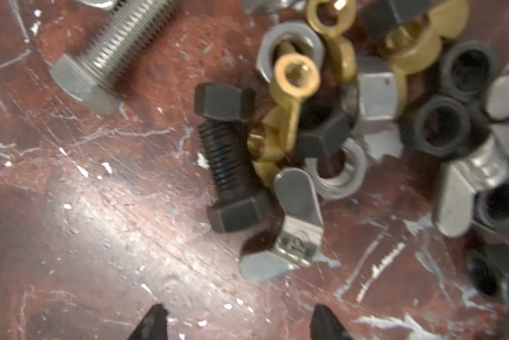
- In a Cartesian frame with y pointing up over the image, would subtracting the y of the silver bolt seen at x=118, y=41 from the y of the black bolt seen at x=231, y=168 give a negative or positive number?
(a) positive
(b) negative
- (b) negative
- Treated as a south-up map, would the silver wing nut seen at x=294, y=222 lie to the north of the black bolt seen at x=231, y=168?
(a) no
(b) yes
- (b) yes
- In top-left-origin pixel coordinates, would checking whether the y of the silver wing nut seen at x=294, y=222 is below the y of the silver bolt seen at x=118, y=41 numerically return true?
(a) no
(b) yes
- (a) no
- In the camera image, the black bolt seen at x=231, y=168 is absent from which side of the silver bolt seen at x=118, y=41: right or left?
(a) right
(b) left
- (b) left
- In a sideways sweep starting at the far left edge of the camera view, does the gripper line up with the silver bolt seen at x=118, y=41 after or before its current spot?
(a) after
(b) before
- (b) before
